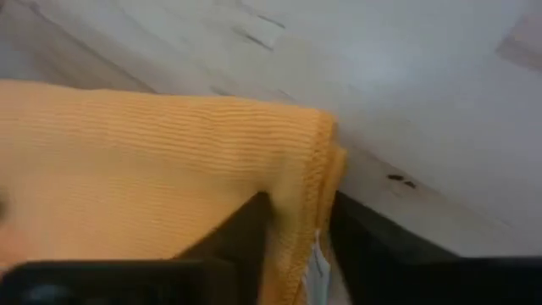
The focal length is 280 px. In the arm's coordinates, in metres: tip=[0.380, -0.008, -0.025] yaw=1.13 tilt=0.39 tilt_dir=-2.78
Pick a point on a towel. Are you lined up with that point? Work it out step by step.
Towel: at (314, 169)
Where the gripper would land: (298, 200)
Offset right in the picture ~ 0.009 m
Offset up in the picture ~ 0.015 m
Picture right, in the arm's axes = (cos(yaw), sin(yaw)) = (cos(1.13), sin(1.13)) = (0.427, 0.904)
Picture up, in the arm's axes = (-sin(yaw), cos(yaw)) = (-0.904, 0.427)
Move = offset right * picture right + offset up * picture up = 0.009 * (0.427, 0.904) + 0.015 * (-0.904, 0.427) = (-0.010, 0.015) m
Goal = tip + move = (0.380, -0.008) + (-0.010, 0.015) = (0.370, 0.007) m
Distance to move = sqrt((-0.010)**2 + 0.015**2) = 0.018 m
Lined up (within 0.02 m)? 0.018 < 0.02, so yes
